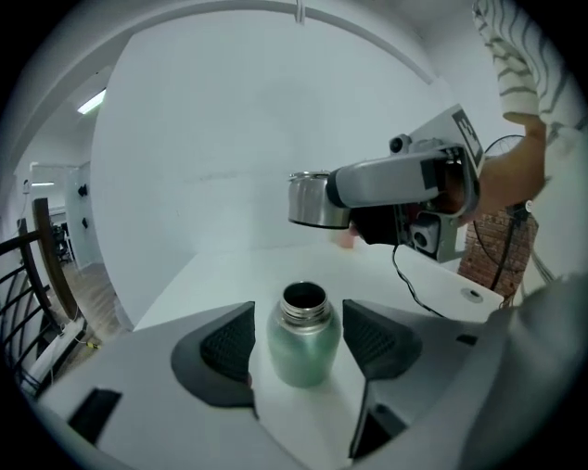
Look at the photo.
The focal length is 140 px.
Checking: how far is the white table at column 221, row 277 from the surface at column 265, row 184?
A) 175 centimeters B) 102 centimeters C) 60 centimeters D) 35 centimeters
D)
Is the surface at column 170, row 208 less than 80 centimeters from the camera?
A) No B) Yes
B)
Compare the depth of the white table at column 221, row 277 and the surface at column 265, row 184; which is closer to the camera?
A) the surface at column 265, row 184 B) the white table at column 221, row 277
B)
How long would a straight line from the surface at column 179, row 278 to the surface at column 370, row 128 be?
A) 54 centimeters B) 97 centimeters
B)
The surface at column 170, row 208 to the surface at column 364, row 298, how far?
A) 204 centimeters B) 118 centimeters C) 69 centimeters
C)
